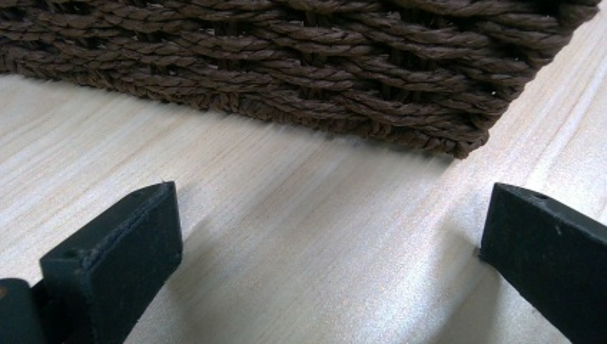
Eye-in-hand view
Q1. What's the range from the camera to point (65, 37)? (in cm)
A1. 10.1 centimeters.

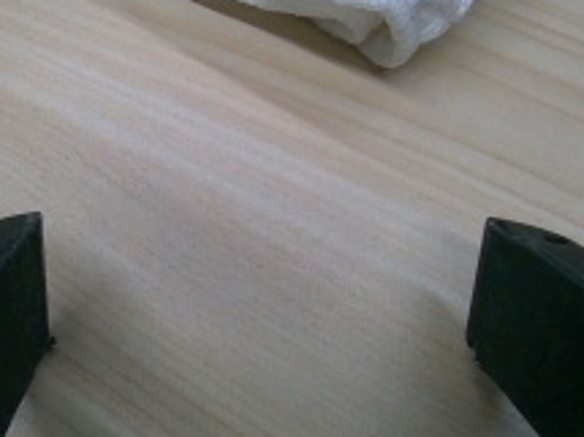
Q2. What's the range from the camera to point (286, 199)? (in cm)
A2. 11.7 centimeters.

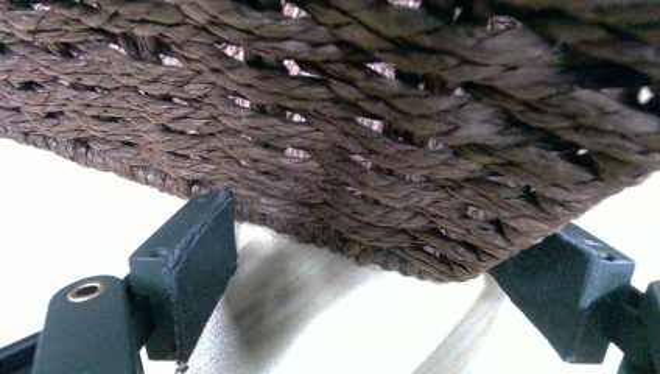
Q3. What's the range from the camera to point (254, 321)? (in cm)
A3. 9.3 centimeters.

